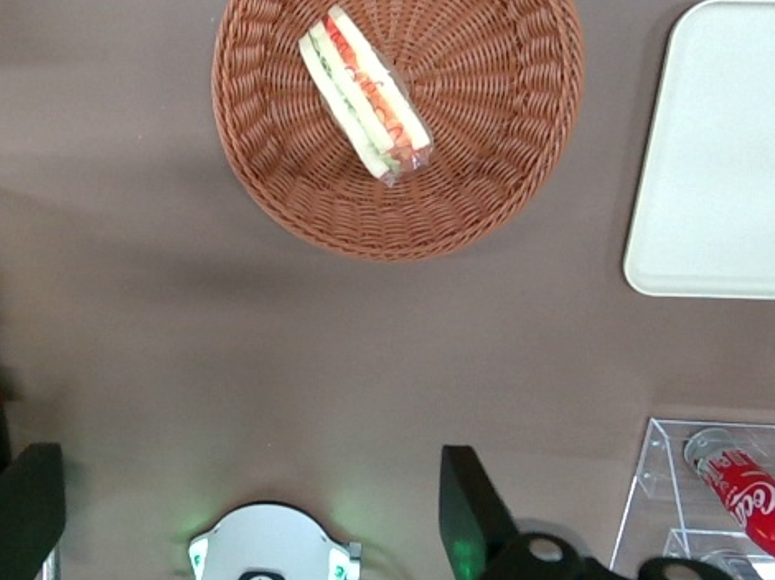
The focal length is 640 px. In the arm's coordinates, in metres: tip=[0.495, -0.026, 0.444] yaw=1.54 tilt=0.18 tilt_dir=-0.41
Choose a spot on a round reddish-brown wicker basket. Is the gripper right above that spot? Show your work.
Round reddish-brown wicker basket: at (267, 160)
Spot straight below the gripper: (319, 150)
Offset right in the image ≈ -0.045 m
Offset up in the image ≈ -0.006 m
Image right, in the arm's axes = (cos(yaw), sin(yaw)) = (cos(1.54), sin(1.54)) = (0.031, 1.000)
Image up, in the arm's axes = (-sin(yaw), cos(yaw)) = (-1.000, 0.031)
Move = offset right · image right + offset up · image up = -0.045 · (0.031, 1.000) + (-0.006) · (-1.000, 0.031) = (0.005, -0.045) m
Goal = tip + move = (0.495, -0.026) + (0.005, -0.045) = (0.500, -0.071) m
Length of the move = √(0.005² + (-0.045)²) = 0.045 m
Lined up (within 0.02 m)? 0.045 ≥ 0.02, so no
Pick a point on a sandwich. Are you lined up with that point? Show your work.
Sandwich: at (363, 96)
Spot straight below the gripper: (319, 150)
Offset right in the image ≈ 0.035 m
Offset up in the image ≈ 0.054 m
Image right, in the arm's axes = (cos(yaw), sin(yaw)) = (cos(1.54), sin(1.54)) = (0.031, 1.000)
Image up, in the arm's axes = (-sin(yaw), cos(yaw)) = (-1.000, 0.031)
Move = offset right · image right + offset up · image up = 0.035 · (0.031, 1.000) + 0.054 · (-1.000, 0.031) = (-0.053, 0.037) m
Goal = tip + move = (0.495, -0.026) + (-0.053, 0.037) = (0.442, 0.011) m
Length of the move = √((-0.053)² + 0.037²) = 0.065 m
Lined up (within 0.02 m)? 0.065 ≥ 0.02, so no
